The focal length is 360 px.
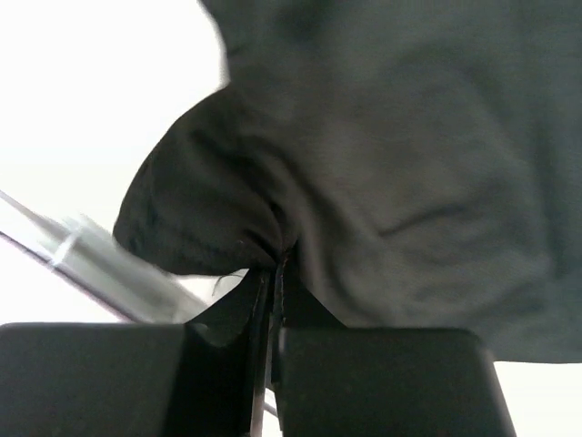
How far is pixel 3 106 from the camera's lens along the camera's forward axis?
0.116 metres

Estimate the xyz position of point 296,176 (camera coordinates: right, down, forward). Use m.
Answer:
(0.002, -0.019, 0.141)

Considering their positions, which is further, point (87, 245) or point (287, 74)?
point (87, 245)

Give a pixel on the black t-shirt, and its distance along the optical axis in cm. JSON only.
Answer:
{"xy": [391, 155], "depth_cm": 14.3}

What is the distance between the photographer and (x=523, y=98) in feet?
0.431

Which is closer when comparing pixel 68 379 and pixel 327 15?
pixel 68 379

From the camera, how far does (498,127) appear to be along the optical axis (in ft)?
0.452

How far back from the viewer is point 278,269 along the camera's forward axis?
4.87 inches

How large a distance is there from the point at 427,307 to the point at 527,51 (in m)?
0.115

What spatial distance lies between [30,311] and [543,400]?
11.71 inches

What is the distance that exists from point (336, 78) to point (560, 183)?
10.5cm

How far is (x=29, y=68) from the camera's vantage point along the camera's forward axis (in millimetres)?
111

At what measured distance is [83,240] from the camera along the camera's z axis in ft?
0.480

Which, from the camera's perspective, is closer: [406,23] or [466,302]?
[406,23]

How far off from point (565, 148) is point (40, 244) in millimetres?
216

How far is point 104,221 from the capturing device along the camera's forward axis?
14.2 cm

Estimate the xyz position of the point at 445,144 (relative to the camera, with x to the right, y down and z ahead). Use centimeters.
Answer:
(6.1, -3.2, 14.2)

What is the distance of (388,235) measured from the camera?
15.9cm
